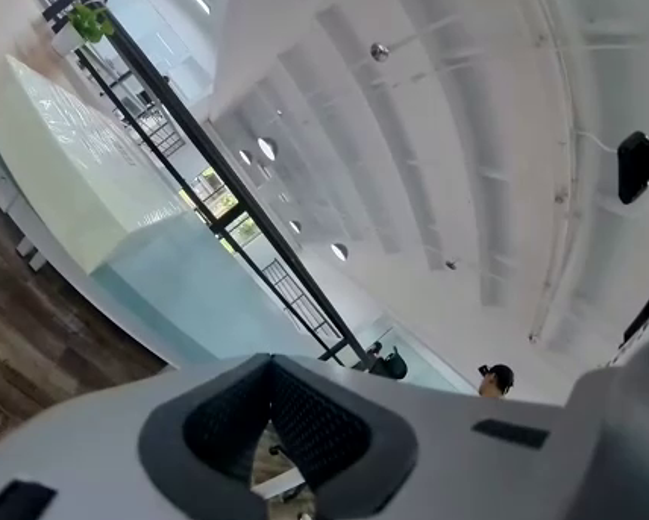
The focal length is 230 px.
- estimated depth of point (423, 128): 2.31 m.
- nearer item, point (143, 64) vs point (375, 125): Point (143, 64).
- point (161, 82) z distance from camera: 0.63 m.
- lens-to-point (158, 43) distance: 2.45 m.
